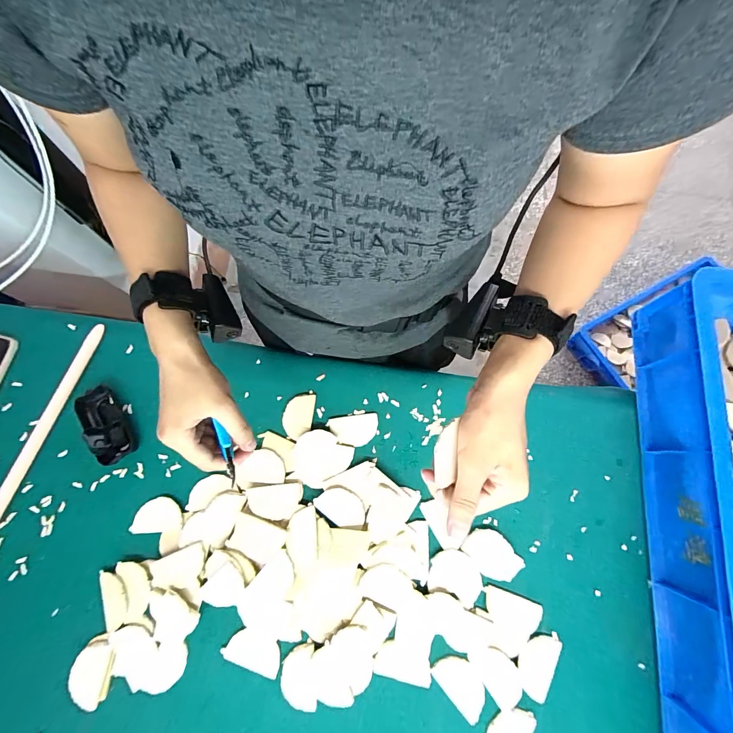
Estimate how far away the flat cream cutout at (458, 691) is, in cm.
41.1
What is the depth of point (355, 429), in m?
0.479
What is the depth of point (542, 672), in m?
0.410
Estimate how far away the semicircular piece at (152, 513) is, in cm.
46.0
